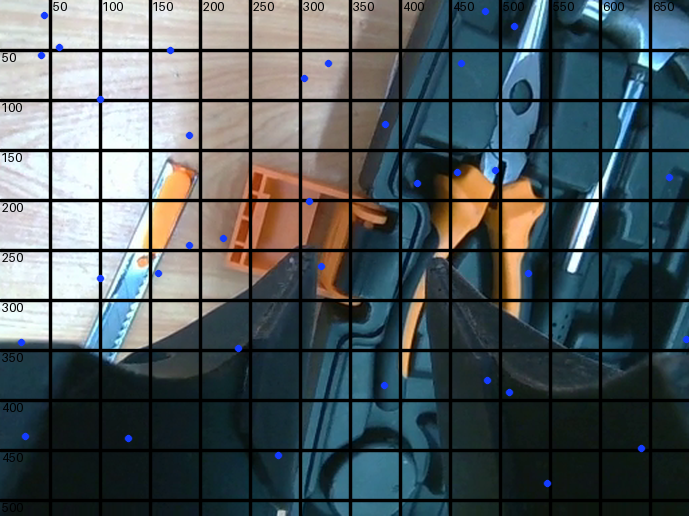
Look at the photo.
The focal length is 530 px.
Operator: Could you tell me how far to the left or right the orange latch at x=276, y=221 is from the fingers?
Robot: 3.4 cm to the left
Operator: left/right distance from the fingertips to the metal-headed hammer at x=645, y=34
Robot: 9.9 cm to the right
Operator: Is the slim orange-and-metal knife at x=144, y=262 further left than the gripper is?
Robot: yes
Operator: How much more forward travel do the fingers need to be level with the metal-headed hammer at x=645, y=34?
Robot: approx. 8.8 cm
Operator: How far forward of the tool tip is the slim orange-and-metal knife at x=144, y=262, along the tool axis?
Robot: approx. 1.4 cm
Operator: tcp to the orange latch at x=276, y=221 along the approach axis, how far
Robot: approx. 3.2 cm
